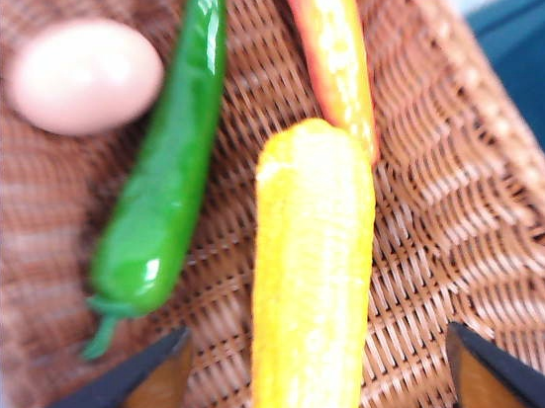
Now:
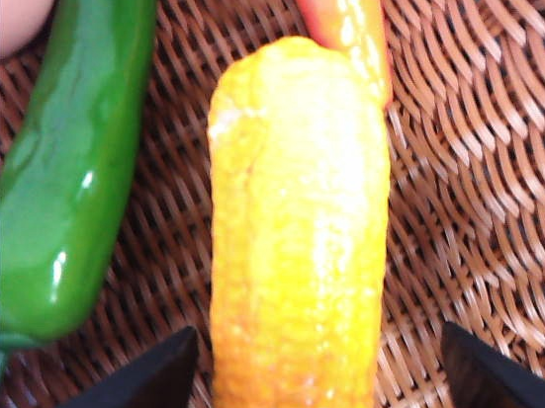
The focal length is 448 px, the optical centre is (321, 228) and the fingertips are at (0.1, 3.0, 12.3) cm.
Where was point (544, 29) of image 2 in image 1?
[474, 117]
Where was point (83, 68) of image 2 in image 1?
[175, 136]
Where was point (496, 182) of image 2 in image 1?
[451, 215]
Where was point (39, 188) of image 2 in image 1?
[146, 210]
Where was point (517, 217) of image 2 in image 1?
[466, 240]
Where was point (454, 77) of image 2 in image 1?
[421, 144]
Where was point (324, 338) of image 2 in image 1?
[330, 308]
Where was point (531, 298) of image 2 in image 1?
[480, 301]
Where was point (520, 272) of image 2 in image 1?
[471, 281]
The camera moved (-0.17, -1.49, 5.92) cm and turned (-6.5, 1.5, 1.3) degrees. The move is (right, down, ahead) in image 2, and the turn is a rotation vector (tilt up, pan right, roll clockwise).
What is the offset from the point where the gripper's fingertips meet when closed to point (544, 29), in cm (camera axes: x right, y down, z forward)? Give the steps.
In image 1: (474, 117)
Lens distortion: small
Corrected for the turn = (474, 117) rotated by (6.5, -1.5, -1.3) degrees = (463, 59)
Parallax in x = 463 - 544 = -81 px
Pixels from centre = 463 - 321 = 142 px
Depth = (focal length × move right - pixels from centre × move ahead) / parallax = (448 × (-0.17) - 142 × 5.92) / (-81) = (-76.16 - 840.64) / (-81) = -916.8 / (-81) = 11.3 cm
Right of the camera = (x - centre x) × depth / focal length = (544 - 321) × 11.3 / 448 = 5.6 cm
Down from the camera = (y - centre y) × depth / focal length = (29 - 228) × 11.3 / 448 = -5.0 cm
Offset = (right, down, depth) - fingertips = (5.6, -5.0, 11.3) - (0.1, 3.0, 12.3) = (5.5, -8.0, -1.0) cm
Is that point where the fingertips would close? no
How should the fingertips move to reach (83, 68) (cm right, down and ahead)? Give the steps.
In image 1: (175, 136)
Lens distortion: small
Corrected for the turn = (175, 136) rotated by (6.5, -1.5, -1.3) degrees = (155, 84)
Parallax in x = 155 - 83 = 72 px
Pixels from centre = 155 - 321 = -166 px
Depth = (focal length × move right - pixels from centre × move ahead) / parallax = (448 × (-0.17) - (-166) × 5.92) / 72 = (-76.16 - (-982.72)) / 72 = 906.56 / 72 = 12.6 cm
Right of the camera = (x - centre x) × depth / focal length = (83 - 321) × 12.6 / 448 = -6.7 cm
Down from the camera = (y - centre y) × depth / focal length = (68 - 228) × 12.6 / 448 = -4.5 cm
Offset = (right, down, depth) - fingertips = (-6.7, -4.5, 12.6) - (0.1, 3.0, 12.3) = (-6.8, -7.5, 0.3) cm
Is that point where the fingertips would close? no
